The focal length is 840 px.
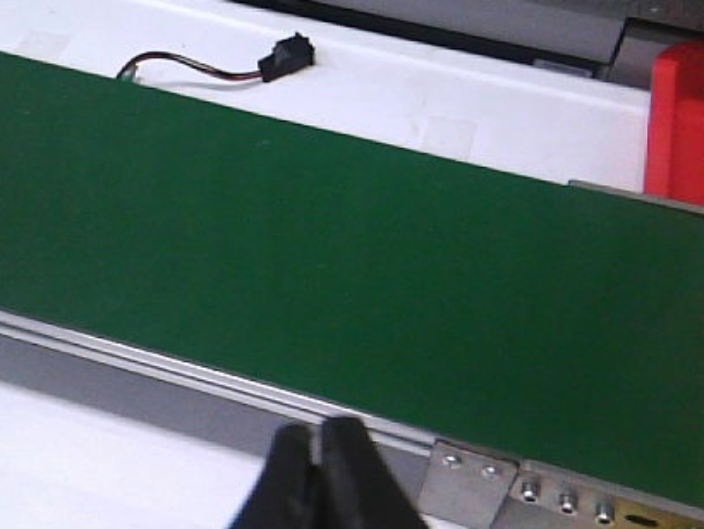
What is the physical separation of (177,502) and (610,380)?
0.645ft

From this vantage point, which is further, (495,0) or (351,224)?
(495,0)

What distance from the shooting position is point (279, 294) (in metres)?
0.37

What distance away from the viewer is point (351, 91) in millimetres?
553

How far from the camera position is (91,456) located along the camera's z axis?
39.3cm

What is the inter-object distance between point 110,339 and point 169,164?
0.10 m

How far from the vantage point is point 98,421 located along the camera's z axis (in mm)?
404

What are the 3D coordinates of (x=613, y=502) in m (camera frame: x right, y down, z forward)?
(0.099, 0.090, 0.328)

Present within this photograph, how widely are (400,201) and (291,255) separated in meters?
0.06

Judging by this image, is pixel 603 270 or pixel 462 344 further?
pixel 603 270

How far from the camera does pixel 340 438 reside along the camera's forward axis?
0.11 m

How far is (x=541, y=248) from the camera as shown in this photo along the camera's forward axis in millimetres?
394

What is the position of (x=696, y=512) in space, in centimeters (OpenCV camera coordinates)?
(12.6, 9.1, 32.1)

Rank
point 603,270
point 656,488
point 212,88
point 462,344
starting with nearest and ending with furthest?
1. point 656,488
2. point 462,344
3. point 603,270
4. point 212,88

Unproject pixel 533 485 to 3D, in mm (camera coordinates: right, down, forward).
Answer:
(70, 85, 333)

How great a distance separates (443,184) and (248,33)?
9.33 inches

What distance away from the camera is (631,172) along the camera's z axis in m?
0.52

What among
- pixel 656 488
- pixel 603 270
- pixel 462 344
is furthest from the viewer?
pixel 603 270

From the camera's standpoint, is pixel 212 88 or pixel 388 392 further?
pixel 212 88

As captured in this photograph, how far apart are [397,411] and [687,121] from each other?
1.064 ft

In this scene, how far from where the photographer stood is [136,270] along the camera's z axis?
0.37 m

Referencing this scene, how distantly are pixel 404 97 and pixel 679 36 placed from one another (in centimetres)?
17.4

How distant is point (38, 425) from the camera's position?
0.40m
